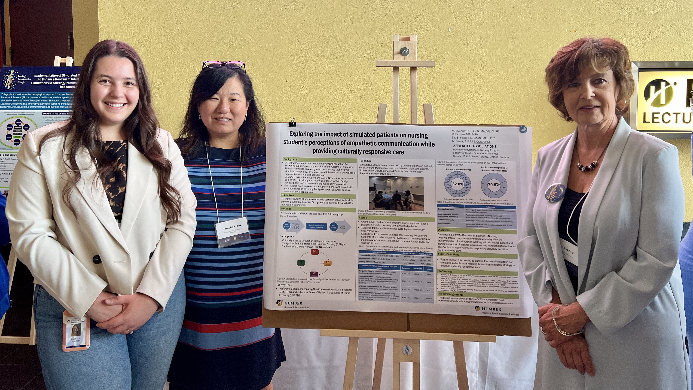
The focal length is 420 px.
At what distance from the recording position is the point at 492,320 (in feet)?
4.73

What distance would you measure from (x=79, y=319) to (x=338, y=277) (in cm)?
80

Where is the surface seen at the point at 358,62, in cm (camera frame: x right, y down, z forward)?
(7, -79, 254)

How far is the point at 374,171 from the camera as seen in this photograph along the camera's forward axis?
4.82 ft

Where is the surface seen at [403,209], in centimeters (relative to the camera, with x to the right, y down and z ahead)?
(19, 5, 146)

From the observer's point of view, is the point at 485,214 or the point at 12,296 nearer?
the point at 485,214

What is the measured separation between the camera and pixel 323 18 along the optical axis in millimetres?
2526

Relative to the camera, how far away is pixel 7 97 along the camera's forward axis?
2325 mm

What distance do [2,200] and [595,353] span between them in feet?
6.20

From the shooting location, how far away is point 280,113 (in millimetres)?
2599

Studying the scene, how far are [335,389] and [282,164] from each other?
141cm

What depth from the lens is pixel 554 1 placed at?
2455mm

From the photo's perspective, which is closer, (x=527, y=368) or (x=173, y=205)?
(x=173, y=205)

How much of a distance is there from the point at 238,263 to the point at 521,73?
1.95m

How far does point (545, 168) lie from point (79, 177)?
1.50 meters

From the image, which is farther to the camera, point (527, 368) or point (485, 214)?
point (527, 368)

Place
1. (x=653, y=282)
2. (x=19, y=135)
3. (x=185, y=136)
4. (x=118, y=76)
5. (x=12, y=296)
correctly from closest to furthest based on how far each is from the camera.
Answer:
(x=653, y=282) → (x=118, y=76) → (x=185, y=136) → (x=19, y=135) → (x=12, y=296)

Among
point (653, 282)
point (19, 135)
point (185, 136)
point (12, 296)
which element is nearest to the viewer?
point (653, 282)

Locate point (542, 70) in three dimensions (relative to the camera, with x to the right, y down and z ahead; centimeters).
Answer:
(116, -73, 251)

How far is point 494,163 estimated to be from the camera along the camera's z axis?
1469 millimetres

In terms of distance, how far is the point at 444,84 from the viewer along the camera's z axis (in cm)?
254

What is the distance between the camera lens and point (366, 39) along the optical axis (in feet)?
8.28

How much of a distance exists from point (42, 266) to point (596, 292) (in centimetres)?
159
